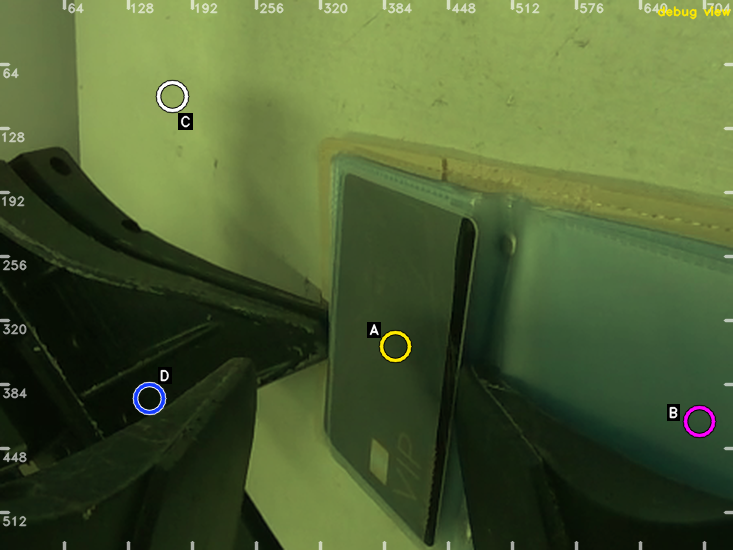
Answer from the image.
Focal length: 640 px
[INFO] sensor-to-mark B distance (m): 0.097
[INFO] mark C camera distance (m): 0.337
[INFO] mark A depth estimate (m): 0.162
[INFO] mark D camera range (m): 0.210
